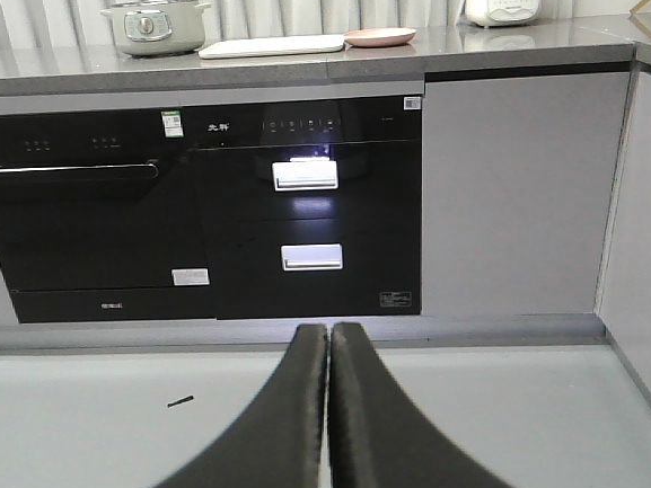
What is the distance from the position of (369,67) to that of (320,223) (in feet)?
1.392

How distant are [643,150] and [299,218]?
32.03 inches

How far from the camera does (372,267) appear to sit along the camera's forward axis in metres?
1.525

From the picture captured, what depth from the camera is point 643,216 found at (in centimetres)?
122.6

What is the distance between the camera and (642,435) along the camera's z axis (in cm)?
127.5

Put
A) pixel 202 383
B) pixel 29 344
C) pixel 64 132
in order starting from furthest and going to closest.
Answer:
pixel 29 344 > pixel 202 383 > pixel 64 132

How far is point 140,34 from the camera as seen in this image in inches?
56.98

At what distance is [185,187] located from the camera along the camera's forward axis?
1448mm

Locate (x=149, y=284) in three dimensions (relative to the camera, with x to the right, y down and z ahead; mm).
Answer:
(-498, 115, 1592)

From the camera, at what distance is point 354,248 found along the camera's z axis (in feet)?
4.925

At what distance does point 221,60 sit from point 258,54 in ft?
0.311

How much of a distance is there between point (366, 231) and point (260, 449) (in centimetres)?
141.0

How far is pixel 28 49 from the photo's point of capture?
1.901 meters

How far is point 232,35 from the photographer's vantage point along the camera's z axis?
186.4cm

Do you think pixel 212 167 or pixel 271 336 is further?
pixel 271 336

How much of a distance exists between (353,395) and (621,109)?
141.0 centimetres

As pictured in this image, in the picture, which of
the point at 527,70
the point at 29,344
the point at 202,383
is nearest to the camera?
the point at 527,70

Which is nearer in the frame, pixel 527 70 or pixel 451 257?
pixel 527 70

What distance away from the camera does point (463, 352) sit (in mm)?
1596

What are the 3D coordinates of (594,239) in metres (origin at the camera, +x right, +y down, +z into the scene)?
(0.689, -0.012, 1.439)

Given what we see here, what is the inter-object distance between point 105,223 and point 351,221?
0.659 metres

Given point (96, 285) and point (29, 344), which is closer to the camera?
point (96, 285)

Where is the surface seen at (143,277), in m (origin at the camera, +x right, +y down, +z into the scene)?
(-0.511, 0.095, 1.583)
